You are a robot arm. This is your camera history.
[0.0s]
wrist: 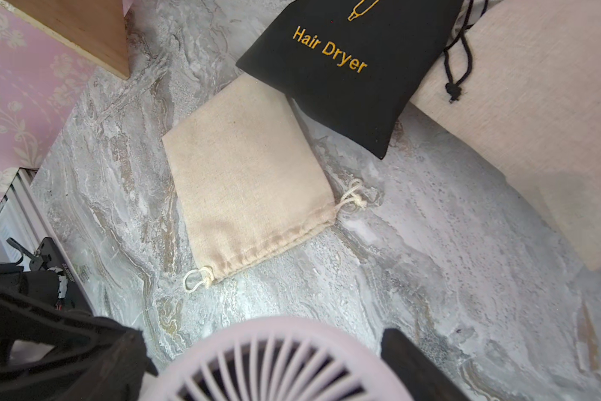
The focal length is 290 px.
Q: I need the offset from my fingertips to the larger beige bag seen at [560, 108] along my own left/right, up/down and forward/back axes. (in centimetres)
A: Move 22.1 cm right, 3.8 cm up and 15.2 cm forward.
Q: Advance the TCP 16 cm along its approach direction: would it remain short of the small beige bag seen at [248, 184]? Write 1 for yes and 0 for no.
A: 1
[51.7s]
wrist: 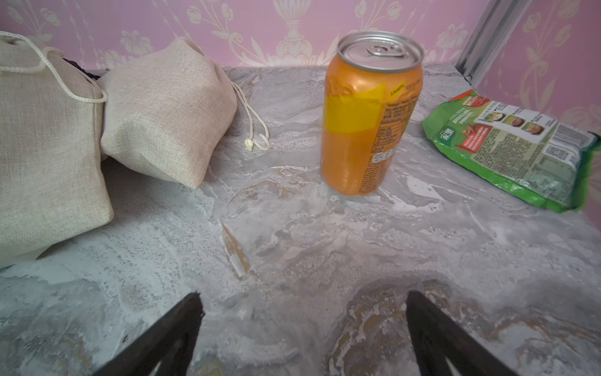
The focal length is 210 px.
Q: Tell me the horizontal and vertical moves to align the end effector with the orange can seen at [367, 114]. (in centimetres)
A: About 4.1 cm right and 6.5 cm up.
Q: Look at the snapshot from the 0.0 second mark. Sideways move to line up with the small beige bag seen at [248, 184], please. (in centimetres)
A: Approximately 1.8 cm left.
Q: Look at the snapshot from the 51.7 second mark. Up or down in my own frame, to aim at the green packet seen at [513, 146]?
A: Camera frame says up.
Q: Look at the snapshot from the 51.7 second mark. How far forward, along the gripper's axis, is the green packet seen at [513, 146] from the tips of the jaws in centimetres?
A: Estimated 14.9 cm.
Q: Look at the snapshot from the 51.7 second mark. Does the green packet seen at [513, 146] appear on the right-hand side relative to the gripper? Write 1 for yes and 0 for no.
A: 1
